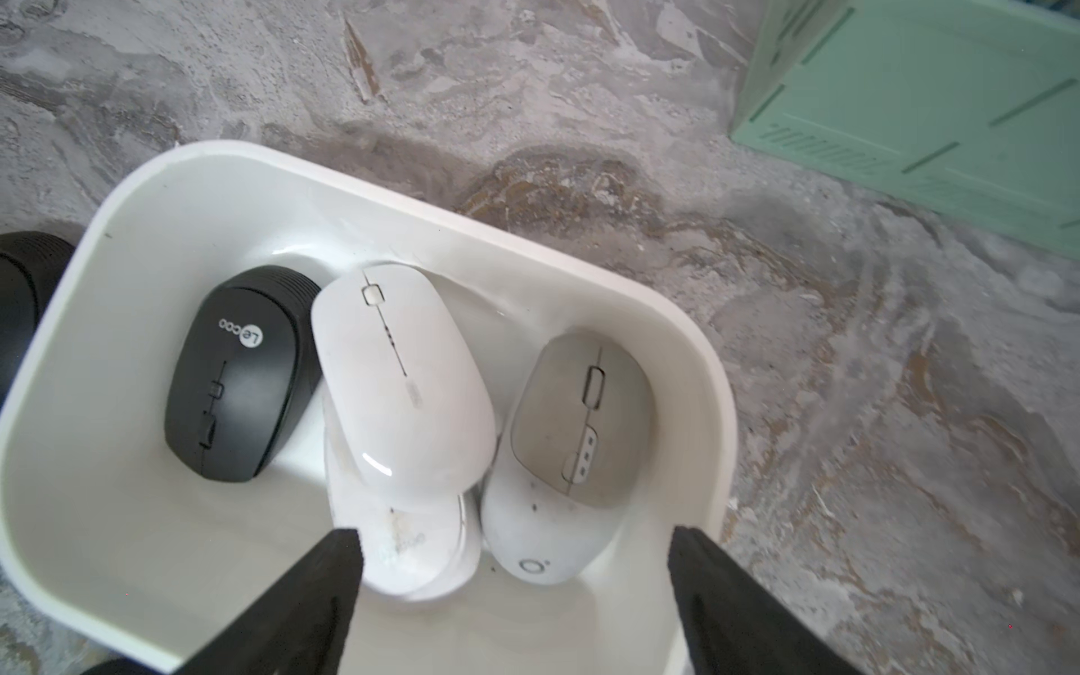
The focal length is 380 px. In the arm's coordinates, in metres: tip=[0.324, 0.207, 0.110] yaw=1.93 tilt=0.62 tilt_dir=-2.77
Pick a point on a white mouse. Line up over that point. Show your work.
White mouse: pixel (575, 434)
Where the gripper would land: (522, 489)
Error right in the image: about 0.023 m
Error up in the image: about 0.020 m
Image right, in the arm's axes = (cos(yaw), sin(yaw)) = (cos(1.93), sin(1.93)) = (-0.352, 0.936)
Image up, in the arm's axes = (-sin(yaw), cos(yaw)) = (-0.936, -0.352)
Move = error right * image right + error up * image up = 0.023 * (-0.352, 0.936) + 0.020 * (-0.936, -0.352) = (-0.027, 0.014) m
Target = tip + move = (0.324, 0.207) + (-0.027, 0.014) = (0.297, 0.221) m
Length of the move = sqrt((-0.027)^2 + 0.014^2) = 0.030 m
Lined up to begin with (within 0.02 m)? 0.030 >= 0.02, so no
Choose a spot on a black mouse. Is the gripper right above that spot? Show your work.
Black mouse: pixel (245, 378)
Where the gripper would land: (522, 489)
Error right in the image: about -0.123 m
Error up in the image: about 0.042 m
Image right, in the arm's axes = (cos(yaw), sin(yaw)) = (cos(1.93), sin(1.93)) = (-0.352, 0.936)
Image up, in the arm's axes = (-sin(yaw), cos(yaw)) = (-0.936, -0.352)
Move = error right * image right + error up * image up = -0.123 * (-0.352, 0.936) + 0.042 * (-0.936, -0.352) = (0.004, -0.130) m
Target = tip + move = (0.324, 0.207) + (0.004, -0.130) = (0.328, 0.077) m
Length of the move = sqrt(0.004^2 + (-0.130)^2) = 0.130 m
Lined up (within 0.02 m)? 0.130 >= 0.02, so no
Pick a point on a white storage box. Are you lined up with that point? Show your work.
White storage box: pixel (140, 552)
Where the gripper would land: (522, 489)
Error right in the image: about -0.150 m
Error up in the image: about -0.023 m
Image right, in the arm's axes = (cos(yaw), sin(yaw)) = (cos(1.93), sin(1.93)) = (-0.352, 0.936)
Image up, in the arm's axes = (-sin(yaw), cos(yaw)) = (-0.936, -0.352)
Move = error right * image right + error up * image up = -0.150 * (-0.352, 0.936) + (-0.023) * (-0.936, -0.352) = (0.074, -0.132) m
Target = tip + move = (0.324, 0.207) + (0.074, -0.132) = (0.398, 0.075) m
Length of the move = sqrt(0.074^2 + (-0.132)^2) = 0.151 m
Lined up (within 0.02 m)? 0.151 >= 0.02, so no
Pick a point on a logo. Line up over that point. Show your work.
Logo: pixel (249, 333)
Where the gripper would land: (522, 489)
Error right in the image: about -0.122 m
Error up in the image: about 0.061 m
Image right, in the arm's axes = (cos(yaw), sin(yaw)) = (cos(1.93), sin(1.93)) = (-0.352, 0.936)
Image up, in the arm's axes = (-sin(yaw), cos(yaw)) = (-0.936, -0.352)
Move = error right * image right + error up * image up = -0.122 * (-0.352, 0.936) + 0.061 * (-0.936, -0.352) = (-0.014, -0.136) m
Target = tip + move = (0.324, 0.207) + (-0.014, -0.136) = (0.310, 0.071) m
Length of the move = sqrt((-0.014)^2 + (-0.136)^2) = 0.137 m
Lined up to begin with (within 0.02 m)? 0.137 >= 0.02, so no
